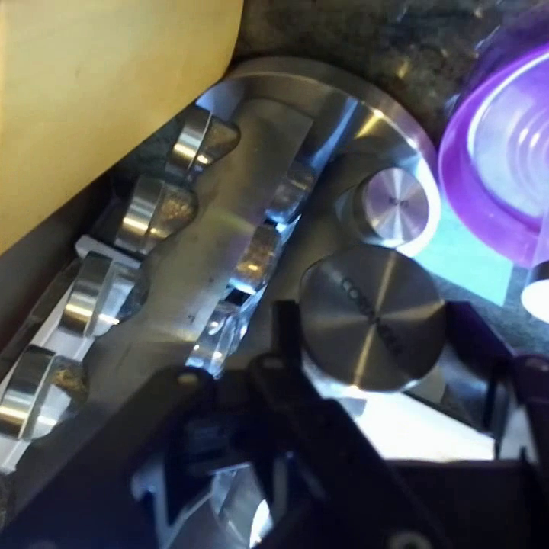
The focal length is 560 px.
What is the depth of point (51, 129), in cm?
18.9
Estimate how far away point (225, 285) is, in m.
0.30
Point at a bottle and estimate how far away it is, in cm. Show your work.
Location: (374, 318)
Edges: (372, 245), (372, 392)
Apparent size = 392 - 245 = 147 px
True size ≈ 4.2 cm
Distance = focal length × true size / apparent size = 560 × 4.2 / 147 = 16.0 cm
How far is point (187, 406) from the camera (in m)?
0.11
